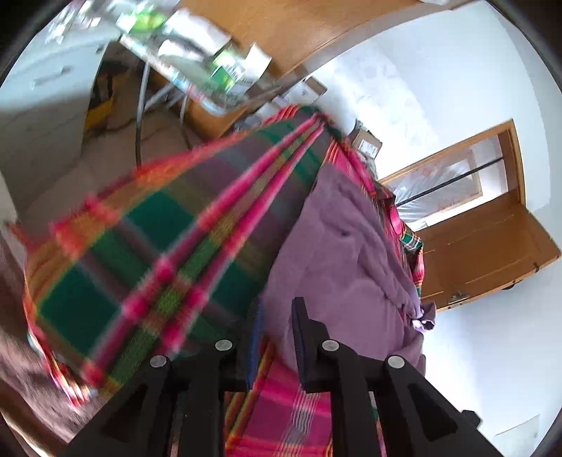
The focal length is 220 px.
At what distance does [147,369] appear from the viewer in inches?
2.31

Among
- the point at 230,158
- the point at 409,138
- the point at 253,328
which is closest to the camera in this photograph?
the point at 253,328

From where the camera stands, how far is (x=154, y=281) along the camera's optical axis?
10.6cm

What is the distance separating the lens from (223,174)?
0.567ft

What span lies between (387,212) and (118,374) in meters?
0.74

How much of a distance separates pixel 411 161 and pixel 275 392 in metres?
1.72

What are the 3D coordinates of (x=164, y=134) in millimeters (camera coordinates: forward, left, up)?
(813, 540, 529)

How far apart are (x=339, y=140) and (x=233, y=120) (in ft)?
2.34

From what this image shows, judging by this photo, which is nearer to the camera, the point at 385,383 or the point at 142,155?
the point at 385,383

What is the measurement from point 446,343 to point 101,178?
2.25m

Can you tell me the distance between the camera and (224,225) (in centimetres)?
15.7

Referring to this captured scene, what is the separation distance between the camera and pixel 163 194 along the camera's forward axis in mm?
126

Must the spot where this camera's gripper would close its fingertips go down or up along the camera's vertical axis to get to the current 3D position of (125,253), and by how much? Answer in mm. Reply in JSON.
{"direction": "up", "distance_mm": 31}

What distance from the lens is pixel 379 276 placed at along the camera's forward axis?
30.7 centimetres

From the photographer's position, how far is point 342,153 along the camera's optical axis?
50.5cm

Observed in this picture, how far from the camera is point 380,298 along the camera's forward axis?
0.31 m

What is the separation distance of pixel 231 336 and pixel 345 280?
183 mm

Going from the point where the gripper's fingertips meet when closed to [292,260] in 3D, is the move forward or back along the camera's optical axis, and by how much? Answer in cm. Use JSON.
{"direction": "forward", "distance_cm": 5.3}

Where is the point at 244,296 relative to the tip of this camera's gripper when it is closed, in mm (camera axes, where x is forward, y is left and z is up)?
(19, 24, -1)

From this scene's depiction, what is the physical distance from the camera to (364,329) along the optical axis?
251 mm

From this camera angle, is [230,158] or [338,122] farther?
[338,122]

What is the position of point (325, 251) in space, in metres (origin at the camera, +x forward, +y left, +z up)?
(0.227, -0.050, -0.005)

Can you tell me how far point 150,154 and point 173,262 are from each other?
0.89 meters

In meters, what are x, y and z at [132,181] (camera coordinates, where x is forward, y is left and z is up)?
(0.116, 0.099, 0.044)

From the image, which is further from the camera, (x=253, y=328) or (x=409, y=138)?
(x=409, y=138)

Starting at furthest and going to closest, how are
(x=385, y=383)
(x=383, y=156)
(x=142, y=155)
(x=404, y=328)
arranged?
(x=383, y=156)
(x=142, y=155)
(x=404, y=328)
(x=385, y=383)

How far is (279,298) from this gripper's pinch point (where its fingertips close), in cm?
2.9
